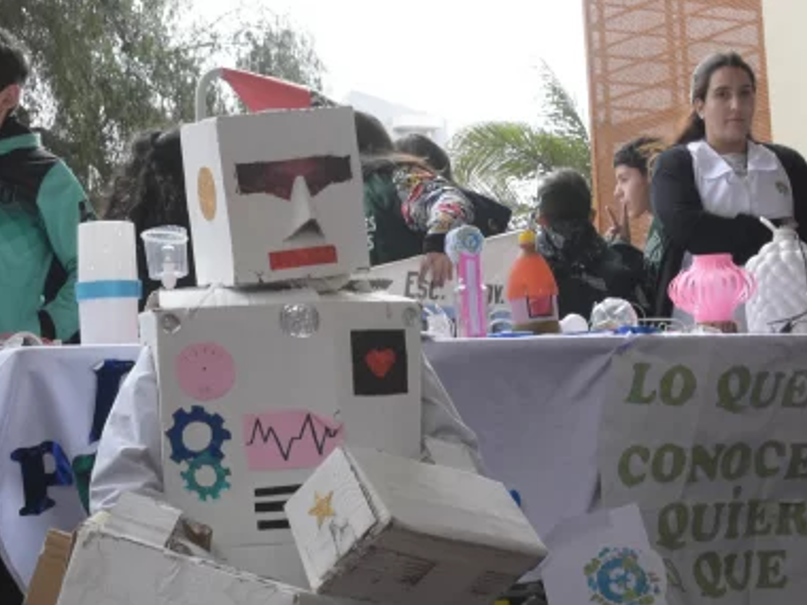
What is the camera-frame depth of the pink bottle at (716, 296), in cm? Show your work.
Edge pixels: (667, 290), (753, 290)
Actual size parallel to the image plane: about 20.9 cm
Apparent size = 753 - 667 = 86 px
Focal length: about 1440 px
Depth = focal length * actual size / apparent size = 1440 * 20.9 / 86 = 350.0 cm
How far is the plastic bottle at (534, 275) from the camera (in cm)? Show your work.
Edge pixels: (530, 229), (532, 333)
Actual size parallel to the image plane: about 23.9 cm
Apparent size = sqrt((532 - 530)^2 + (333 - 229)^2) = 104 px
Depth = focal length * actual size / apparent size = 1440 * 23.9 / 104 = 330.9 cm
